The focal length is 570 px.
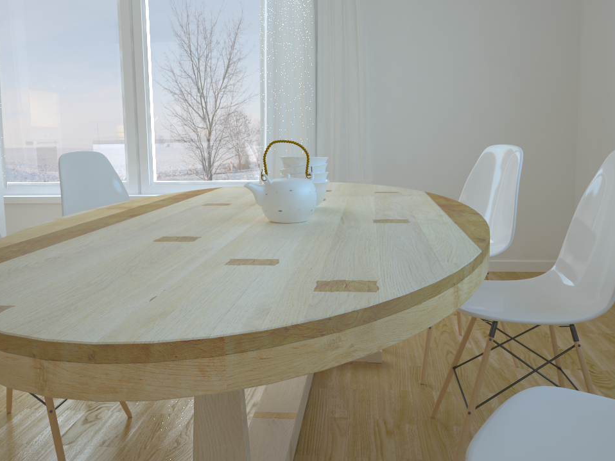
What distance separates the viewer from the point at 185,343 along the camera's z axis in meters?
0.63

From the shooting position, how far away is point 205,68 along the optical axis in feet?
13.2

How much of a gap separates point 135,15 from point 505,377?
11.1 ft

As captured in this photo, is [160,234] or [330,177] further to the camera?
[330,177]

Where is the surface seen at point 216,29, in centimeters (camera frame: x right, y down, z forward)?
(-65, -143, 397)

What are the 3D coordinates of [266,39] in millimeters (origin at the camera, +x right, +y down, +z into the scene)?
(-276, -1292, 3780)

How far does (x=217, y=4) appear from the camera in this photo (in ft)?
12.9

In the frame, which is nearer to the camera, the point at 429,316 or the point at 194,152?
the point at 429,316

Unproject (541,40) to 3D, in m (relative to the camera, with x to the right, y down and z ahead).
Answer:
(1.54, -1.25, 3.66)

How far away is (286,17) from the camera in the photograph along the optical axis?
3.73m

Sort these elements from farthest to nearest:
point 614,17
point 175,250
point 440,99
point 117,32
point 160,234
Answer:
point 117,32, point 440,99, point 614,17, point 160,234, point 175,250

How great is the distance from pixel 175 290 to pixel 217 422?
0.41m

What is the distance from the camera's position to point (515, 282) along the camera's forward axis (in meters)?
1.82

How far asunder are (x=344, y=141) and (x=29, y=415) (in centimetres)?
250

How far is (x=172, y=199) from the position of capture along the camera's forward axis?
206 cm

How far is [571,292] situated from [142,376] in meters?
1.42

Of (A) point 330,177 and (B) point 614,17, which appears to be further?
(A) point 330,177

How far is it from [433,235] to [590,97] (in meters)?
2.83

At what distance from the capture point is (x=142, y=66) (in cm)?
404

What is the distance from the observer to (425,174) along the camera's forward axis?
3.89 metres

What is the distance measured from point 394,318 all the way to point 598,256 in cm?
109

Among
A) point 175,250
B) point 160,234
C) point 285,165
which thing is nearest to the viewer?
point 175,250

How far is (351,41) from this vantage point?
3.74 metres
